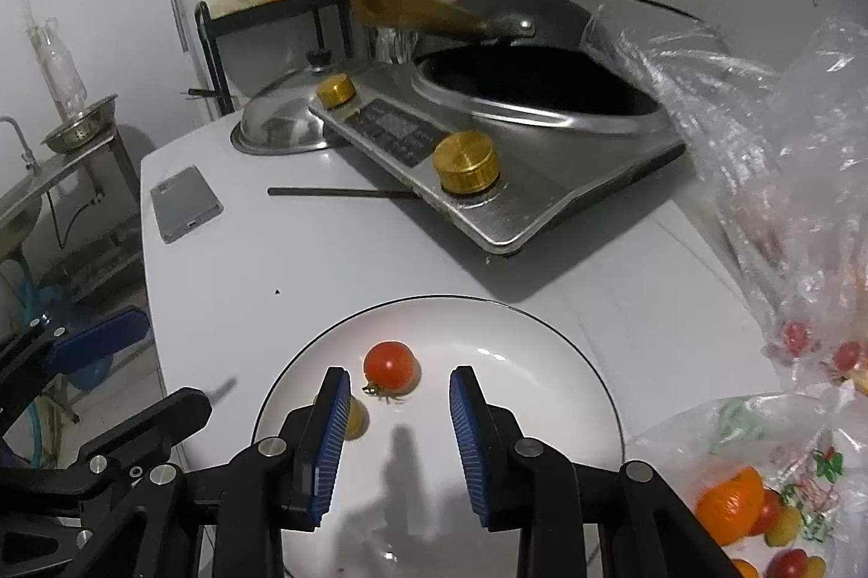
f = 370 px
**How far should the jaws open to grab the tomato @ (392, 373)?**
~2.9 cm

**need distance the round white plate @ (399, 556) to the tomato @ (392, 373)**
~9.5 cm

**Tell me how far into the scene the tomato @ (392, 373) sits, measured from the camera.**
~18.9 cm

